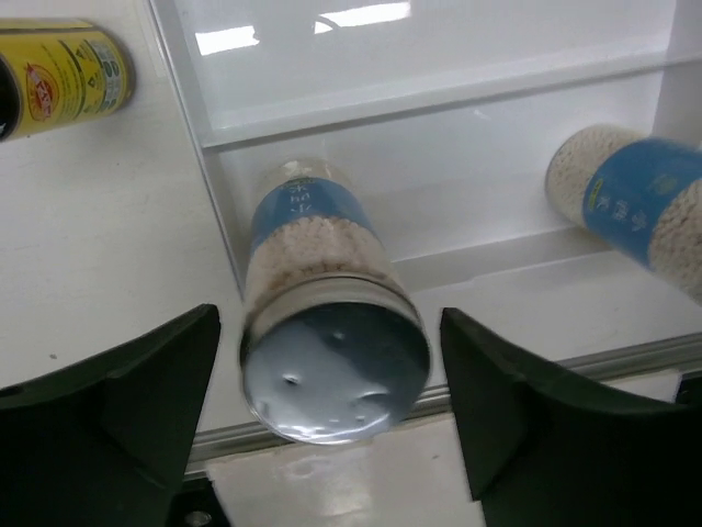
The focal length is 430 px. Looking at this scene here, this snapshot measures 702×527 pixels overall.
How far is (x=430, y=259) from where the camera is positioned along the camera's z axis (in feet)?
0.926

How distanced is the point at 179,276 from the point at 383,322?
197mm

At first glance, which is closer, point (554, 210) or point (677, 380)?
point (554, 210)

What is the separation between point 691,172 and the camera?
0.182 meters

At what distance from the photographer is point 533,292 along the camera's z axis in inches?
12.33

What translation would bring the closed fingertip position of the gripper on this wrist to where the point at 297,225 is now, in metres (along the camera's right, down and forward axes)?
(-0.011, -0.032, 0.010)

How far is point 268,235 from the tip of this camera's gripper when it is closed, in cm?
3.9

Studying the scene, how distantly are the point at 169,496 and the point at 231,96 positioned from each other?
0.623 feet

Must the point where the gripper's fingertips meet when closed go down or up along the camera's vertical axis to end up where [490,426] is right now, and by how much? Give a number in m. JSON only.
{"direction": "down", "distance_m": 0.020}

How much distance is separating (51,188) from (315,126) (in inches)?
6.14

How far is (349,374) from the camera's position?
0.126 metres

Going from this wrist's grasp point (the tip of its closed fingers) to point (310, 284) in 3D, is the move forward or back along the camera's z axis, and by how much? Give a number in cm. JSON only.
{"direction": "back", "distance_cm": 2.8}

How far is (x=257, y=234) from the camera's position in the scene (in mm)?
176

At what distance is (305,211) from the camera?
17.1 centimetres

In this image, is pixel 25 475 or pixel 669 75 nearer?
pixel 25 475

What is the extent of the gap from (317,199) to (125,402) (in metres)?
0.115

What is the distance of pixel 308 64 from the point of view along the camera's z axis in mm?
223

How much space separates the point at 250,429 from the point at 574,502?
0.320 metres

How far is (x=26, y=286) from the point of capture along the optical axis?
10.67 inches

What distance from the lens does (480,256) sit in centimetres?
27.6

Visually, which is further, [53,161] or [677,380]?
[677,380]

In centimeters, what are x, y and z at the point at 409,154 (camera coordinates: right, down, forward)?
(3.9, -6.6, 25.2)

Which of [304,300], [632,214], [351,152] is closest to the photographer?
[304,300]

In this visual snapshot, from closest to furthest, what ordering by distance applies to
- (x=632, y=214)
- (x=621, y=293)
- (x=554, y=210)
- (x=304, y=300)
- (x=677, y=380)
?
(x=304, y=300) < (x=632, y=214) < (x=554, y=210) < (x=621, y=293) < (x=677, y=380)

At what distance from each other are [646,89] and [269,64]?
0.716 feet

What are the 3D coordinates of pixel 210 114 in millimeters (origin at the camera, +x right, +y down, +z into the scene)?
(-71, -82, 230)

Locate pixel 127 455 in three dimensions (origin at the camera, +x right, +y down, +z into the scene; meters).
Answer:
(-0.046, 0.040, 0.090)
